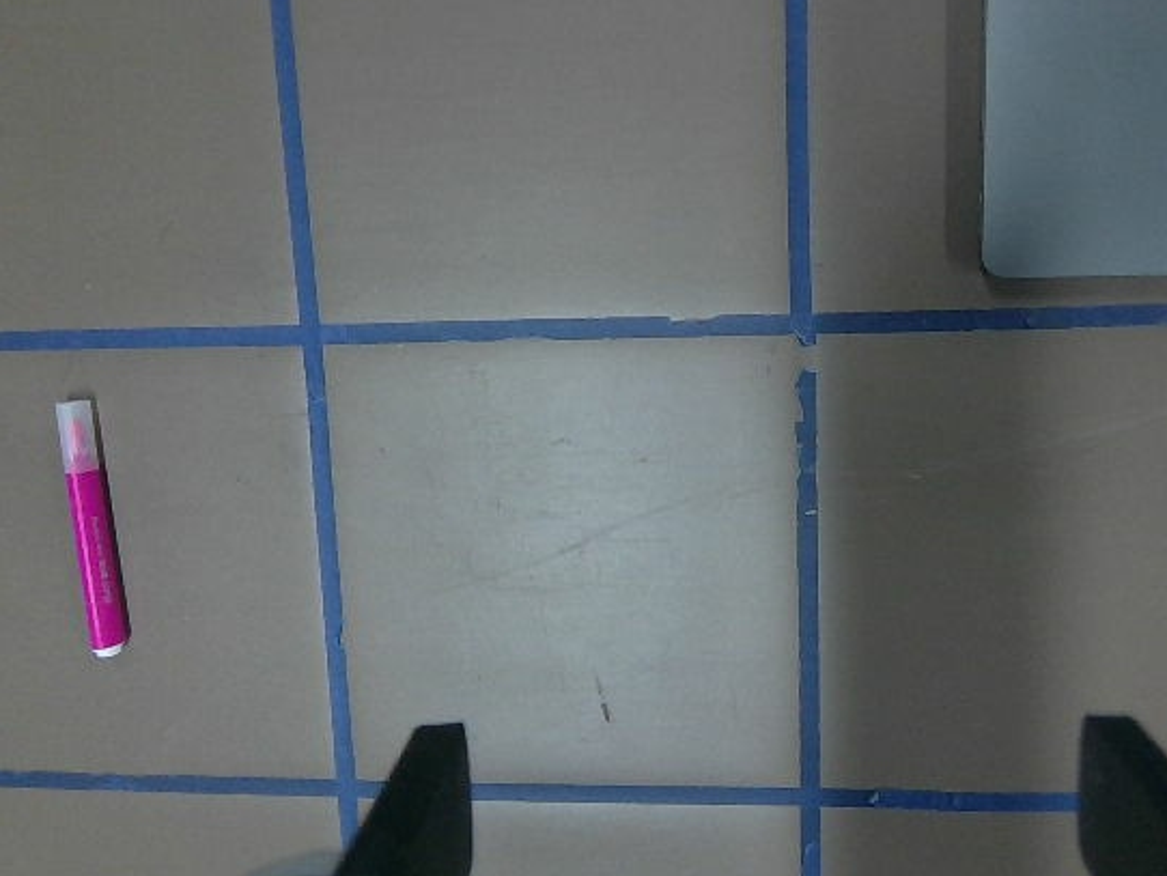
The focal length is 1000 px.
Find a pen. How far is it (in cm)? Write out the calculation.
Location: (95, 530)
Endpoints: (75, 401), (113, 655)
Size in the image = sqrt((113 - 75)**2 + (655 - 401)**2) = 257 px
Real size ~ 13.2 cm
Depth = focal length * real size / size in the image = 1000 * 13.2 / 257 = 51.4 cm
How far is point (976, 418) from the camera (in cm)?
46.8
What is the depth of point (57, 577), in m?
0.519
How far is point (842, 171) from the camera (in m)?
0.456
